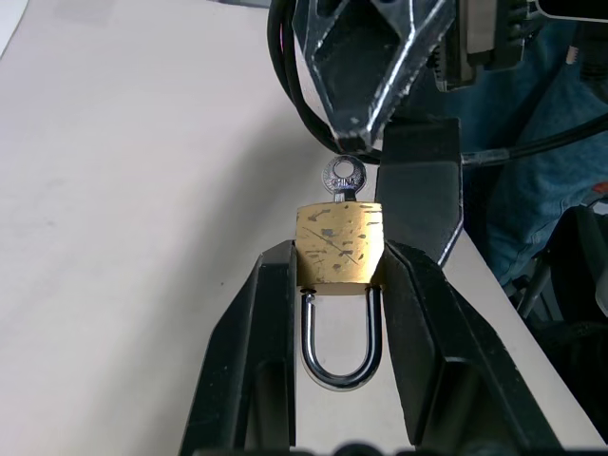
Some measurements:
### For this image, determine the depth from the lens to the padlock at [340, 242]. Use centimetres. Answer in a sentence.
The estimated depth of the padlock at [340, 242] from the camera is 9.3 centimetres.

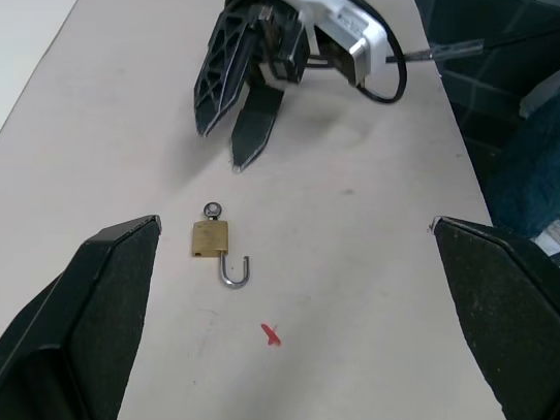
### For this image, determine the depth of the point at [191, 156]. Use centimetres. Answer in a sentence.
The estimated depth of the point at [191, 156] from the camera is 26.8 centimetres.

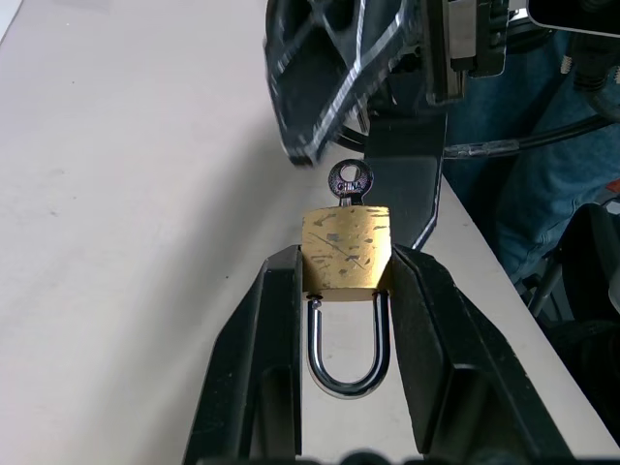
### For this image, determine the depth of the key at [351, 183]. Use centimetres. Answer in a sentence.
The estimated depth of the key at [351, 183] from the camera is 10.7 centimetres.

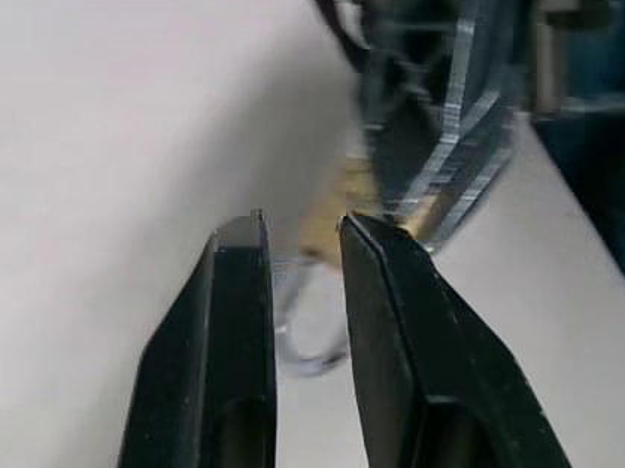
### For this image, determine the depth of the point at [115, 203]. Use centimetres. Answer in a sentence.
The estimated depth of the point at [115, 203] from the camera is 23.8 centimetres.

